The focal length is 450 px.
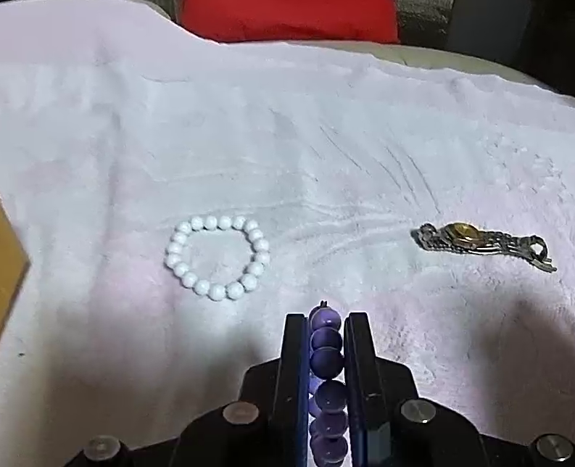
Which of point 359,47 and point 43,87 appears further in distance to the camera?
point 359,47

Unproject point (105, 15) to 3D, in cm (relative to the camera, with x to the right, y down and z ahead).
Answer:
(-26.4, -30.3, 54.0)

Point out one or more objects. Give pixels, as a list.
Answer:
- purple bead bracelet (325,382)

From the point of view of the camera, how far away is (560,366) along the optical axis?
0.22 m

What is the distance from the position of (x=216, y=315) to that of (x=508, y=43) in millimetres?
1089

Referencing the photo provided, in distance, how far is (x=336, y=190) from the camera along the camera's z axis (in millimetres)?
328

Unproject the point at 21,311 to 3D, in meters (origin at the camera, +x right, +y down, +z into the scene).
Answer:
(-0.166, 0.050, 0.238)

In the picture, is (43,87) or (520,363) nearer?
(520,363)

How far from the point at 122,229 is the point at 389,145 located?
236 mm

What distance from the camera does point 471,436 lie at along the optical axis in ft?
0.23

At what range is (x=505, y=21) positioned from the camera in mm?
929

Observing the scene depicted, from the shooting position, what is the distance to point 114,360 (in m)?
0.22

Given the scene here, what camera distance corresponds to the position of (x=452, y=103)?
464 millimetres

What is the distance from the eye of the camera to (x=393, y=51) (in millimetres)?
658

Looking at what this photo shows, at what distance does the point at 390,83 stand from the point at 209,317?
14.76 inches

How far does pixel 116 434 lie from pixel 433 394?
15.7 cm

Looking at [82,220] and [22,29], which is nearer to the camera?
[82,220]

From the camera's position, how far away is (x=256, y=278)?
25.5cm
